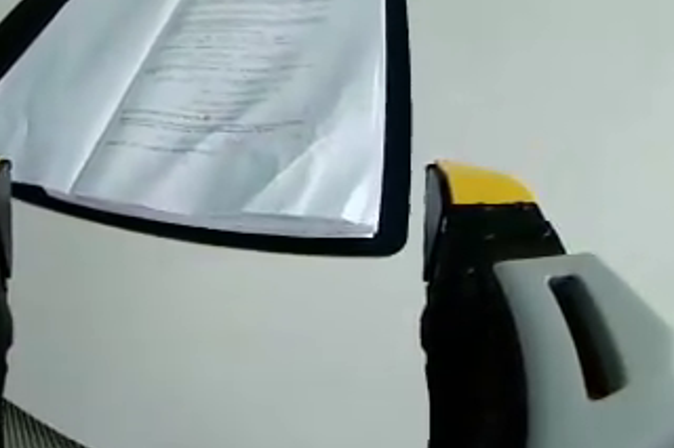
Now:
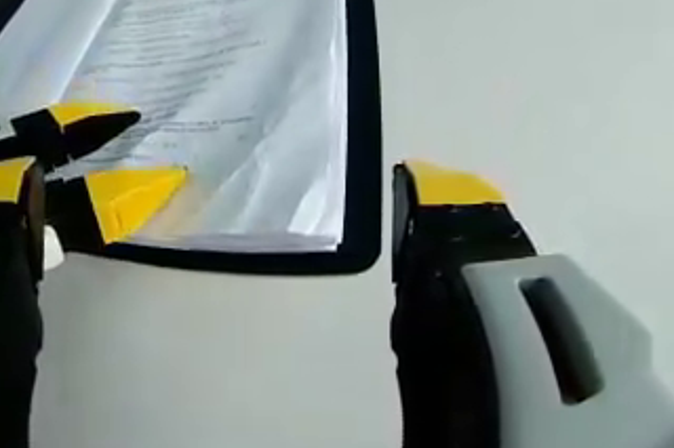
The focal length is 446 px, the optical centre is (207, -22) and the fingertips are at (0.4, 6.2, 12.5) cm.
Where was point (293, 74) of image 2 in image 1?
[342, 90]
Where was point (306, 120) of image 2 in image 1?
[354, 128]
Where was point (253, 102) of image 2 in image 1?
[306, 108]
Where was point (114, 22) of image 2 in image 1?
[175, 28]
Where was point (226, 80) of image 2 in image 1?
[283, 93]
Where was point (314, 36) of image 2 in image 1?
[360, 61]
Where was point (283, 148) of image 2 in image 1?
[335, 149]
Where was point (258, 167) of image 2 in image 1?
[313, 164]
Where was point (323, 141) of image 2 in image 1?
[368, 145]
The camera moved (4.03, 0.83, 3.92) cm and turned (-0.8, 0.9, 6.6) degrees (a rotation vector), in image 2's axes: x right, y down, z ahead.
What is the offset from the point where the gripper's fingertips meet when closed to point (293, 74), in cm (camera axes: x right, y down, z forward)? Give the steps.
Match in image 1: (342, 90)
Lens distortion: too large to triangulate
Depth ≈ 20.9 cm
Right of the camera ≈ 4.2 cm
Down from the camera ≈ 4.7 cm
From the fingertips = (right, down, depth) - fingertips = (4.2, 4.7, 20.9) - (0.4, 6.2, 12.5) = (3.8, -1.5, 8.4) cm
Would the fingertips close on that exact spot? no
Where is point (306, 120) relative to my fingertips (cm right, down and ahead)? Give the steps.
Match in image 1: (354, 128)
Lens distortion: too large to triangulate
Depth ≈ 18.1 cm
Right of the camera ≈ 4.2 cm
Down from the camera ≈ 6.1 cm
From the fingertips = (right, down, depth) - fingertips = (4.2, 6.1, 18.1) - (0.4, 6.2, 12.5) = (3.8, -0.1, 5.6) cm
Would the fingertips close on that exact spot? no
